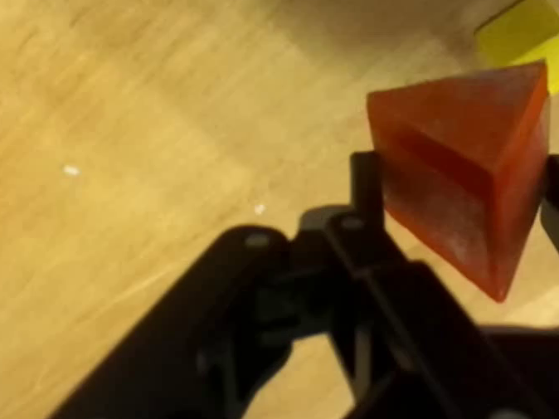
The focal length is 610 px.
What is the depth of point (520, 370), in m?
0.09
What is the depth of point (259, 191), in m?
0.26
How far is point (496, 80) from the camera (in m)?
0.15
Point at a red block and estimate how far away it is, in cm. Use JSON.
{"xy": [448, 158], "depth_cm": 13.6}
